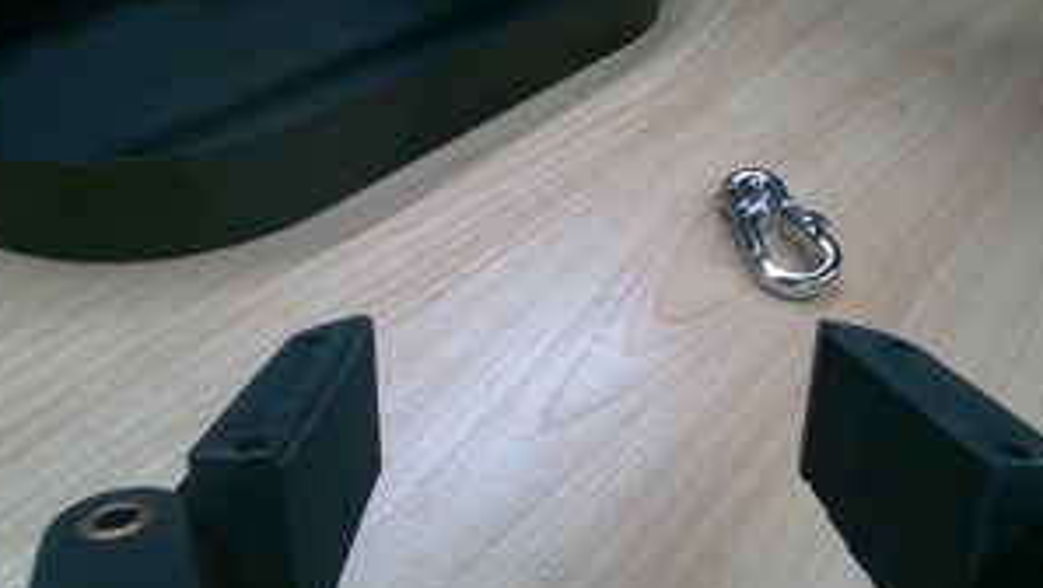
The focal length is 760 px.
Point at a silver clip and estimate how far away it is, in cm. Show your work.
Position in the image: (754, 197)
Edge pixels: (745, 248), (818, 214)
Size in the image = sqrt((818 - 745)^2 + (248 - 214)^2) = 81 px
Actual size: about 2.3 cm
Distance = focal length * actual size / size in the image = 760 * 2.3 / 81 = 21.6 cm
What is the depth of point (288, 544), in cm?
6.9
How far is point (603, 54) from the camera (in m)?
0.28
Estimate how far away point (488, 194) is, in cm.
22.3
